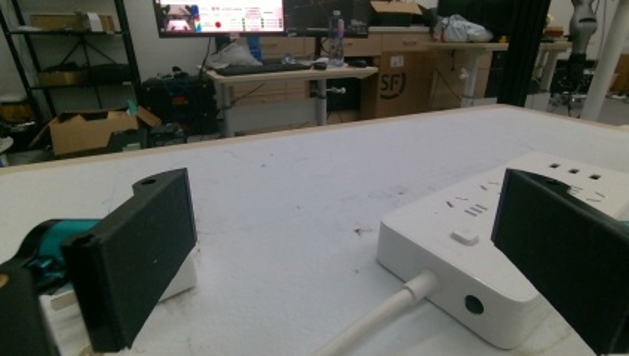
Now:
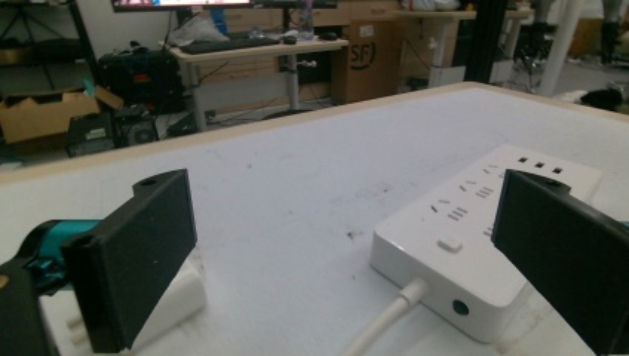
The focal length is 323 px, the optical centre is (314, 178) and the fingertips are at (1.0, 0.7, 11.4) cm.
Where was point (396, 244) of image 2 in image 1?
[404, 233]
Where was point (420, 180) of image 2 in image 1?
[439, 185]
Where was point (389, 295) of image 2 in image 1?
[392, 289]
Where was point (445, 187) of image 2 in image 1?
[464, 186]
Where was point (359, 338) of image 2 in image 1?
[353, 327]
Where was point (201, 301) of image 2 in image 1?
[190, 283]
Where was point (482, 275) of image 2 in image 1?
[500, 269]
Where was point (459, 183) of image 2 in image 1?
[480, 183]
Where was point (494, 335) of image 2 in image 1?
[515, 341]
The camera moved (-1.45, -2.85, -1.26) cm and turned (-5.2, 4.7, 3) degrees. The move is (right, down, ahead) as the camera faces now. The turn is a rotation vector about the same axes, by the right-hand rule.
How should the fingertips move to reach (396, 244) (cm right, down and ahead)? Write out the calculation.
In image 1: (404, 233)
Lens distortion: small
With the camera's turn undone = (404, 233) rotated by (5.2, -4.7, -3) degrees = (377, 199)
Disparity in y = 199 - 244 = -45 px
Pixels from centre = 199 - 178 = 21 px
Depth = (focal length × move down - pixels from centre × move ahead) / disparity = (323 × (-2.85) - 21 × (-1.26)) / (-45) = (-920.55 - (-26.46)) / (-45) = -894.09 / (-45) = 19.9 cm
Right of the camera = (x - centre x) × depth / focal length = (396 - 314) × 19.9 / 323 = 5.1 cm
Down from the camera = (y - centre y) × depth / focal length = (244 - 178) × 19.9 / 323 = 4.1 cm
From the fingertips = (right, down, depth) - fingertips = (5.1, 4.1, 19.9) - (1.0, 0.7, 11.4) = (4.1, 3.4, 8.5) cm
Between the fingers? no
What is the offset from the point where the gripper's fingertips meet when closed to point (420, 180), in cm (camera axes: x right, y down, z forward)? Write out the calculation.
In image 1: (439, 185)
Lens distortion: small
With the camera's turn undone = (439, 185) rotated by (5.2, -4.7, -3) degrees = (409, 150)
Disparity in y = 150 - 180 = -30 px
Pixels from centre = 150 - 178 = -28 px
Depth = (focal length × move down - pixels from centre × move ahead) / disparity = (323 × (-2.85) - (-28) × (-1.26)) / (-30) = (-920.55 - 35.28) / (-30) = -955.83 / (-30) = 31.9 cm
Right of the camera = (x - centre x) × depth / focal length = (420 - 314) × 31.9 / 323 = 10.5 cm
Down from the camera = (y - centre y) × depth / focal length = (180 - 178) × 31.9 / 323 = 0.2 cm
From the fingertips = (right, down, depth) - fingertips = (10.5, 0.2, 31.9) - (1.0, 0.7, 11.4) = (9.5, -0.5, 20.5) cm
Between the fingers? no
